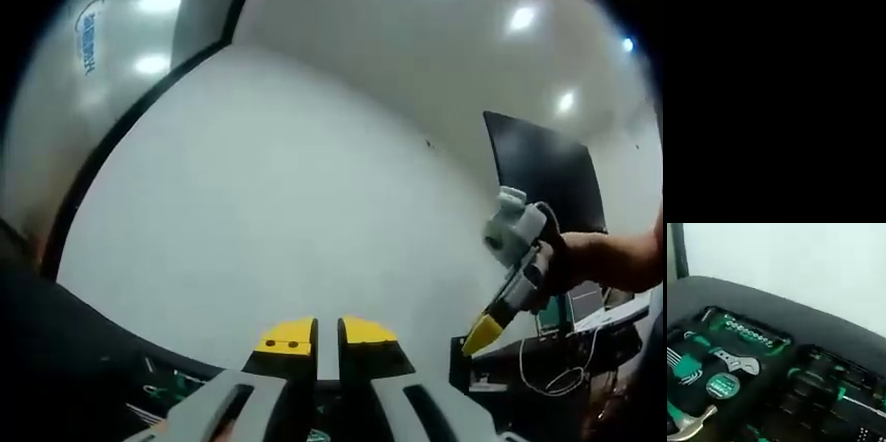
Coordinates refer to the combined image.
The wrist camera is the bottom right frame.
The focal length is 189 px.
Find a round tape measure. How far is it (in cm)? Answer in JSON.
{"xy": [723, 387], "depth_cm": 29.5}
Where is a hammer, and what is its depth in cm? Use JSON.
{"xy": [682, 429], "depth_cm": 24.0}
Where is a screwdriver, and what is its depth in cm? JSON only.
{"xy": [871, 406], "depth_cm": 26.6}
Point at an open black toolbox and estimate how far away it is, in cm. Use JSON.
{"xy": [784, 379], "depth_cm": 31.8}
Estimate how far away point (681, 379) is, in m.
0.310
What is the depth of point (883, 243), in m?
0.339
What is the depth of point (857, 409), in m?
0.263
